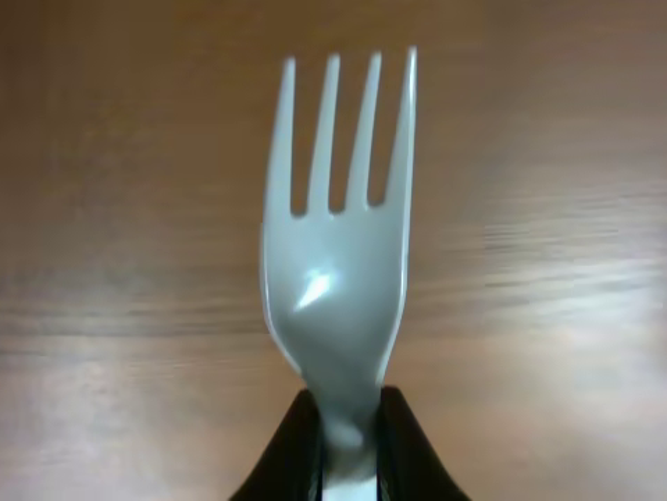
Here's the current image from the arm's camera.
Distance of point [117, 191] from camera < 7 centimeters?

No

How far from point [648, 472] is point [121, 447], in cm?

31.4

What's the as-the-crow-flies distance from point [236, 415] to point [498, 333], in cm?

13.5

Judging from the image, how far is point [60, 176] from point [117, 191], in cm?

2.0

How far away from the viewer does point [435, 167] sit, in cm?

17.7

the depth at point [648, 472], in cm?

27.6

